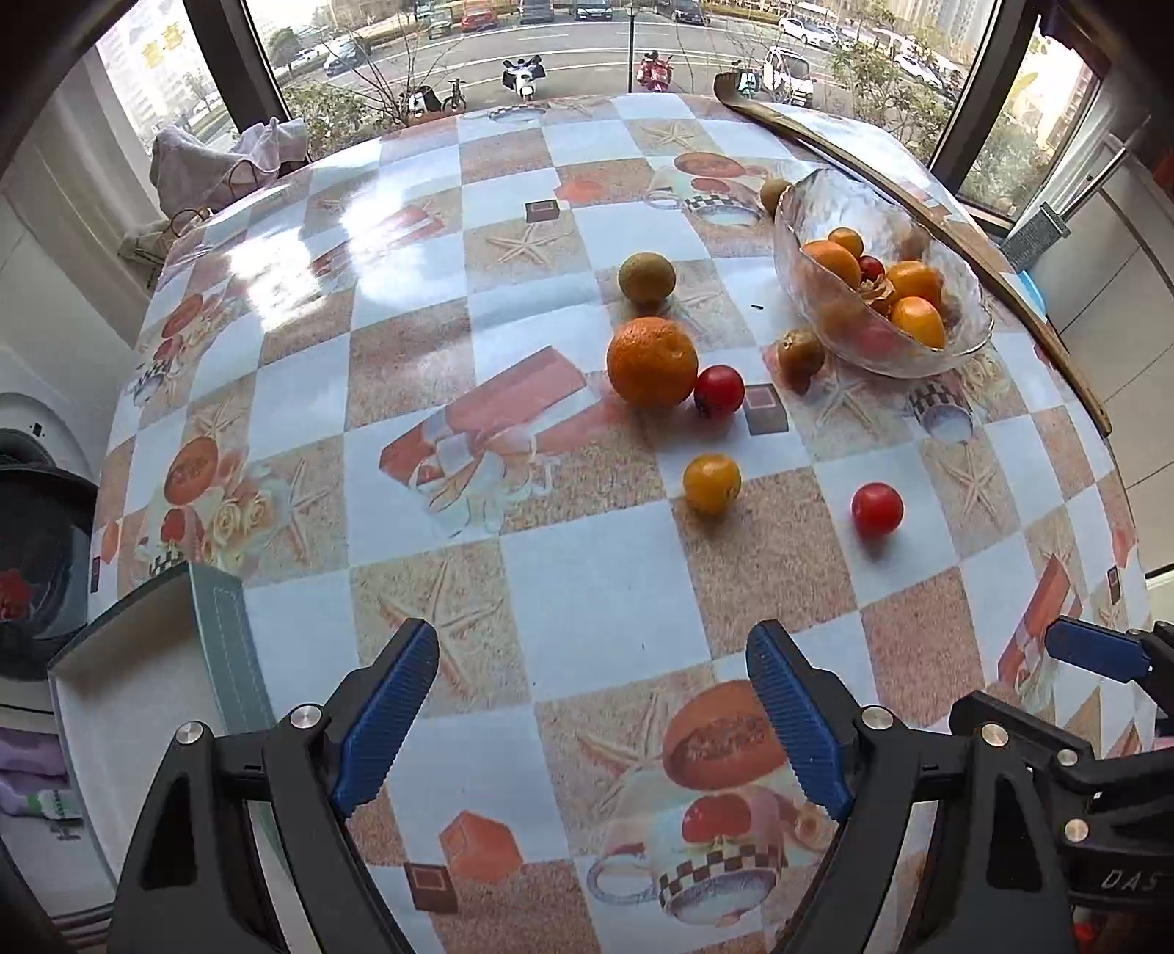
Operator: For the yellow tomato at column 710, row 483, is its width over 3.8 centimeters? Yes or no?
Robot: No.
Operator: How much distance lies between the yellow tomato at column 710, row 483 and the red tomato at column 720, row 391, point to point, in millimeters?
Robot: 40
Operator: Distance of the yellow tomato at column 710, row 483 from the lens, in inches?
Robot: 6.2
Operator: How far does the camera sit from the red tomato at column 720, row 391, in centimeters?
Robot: 17.0
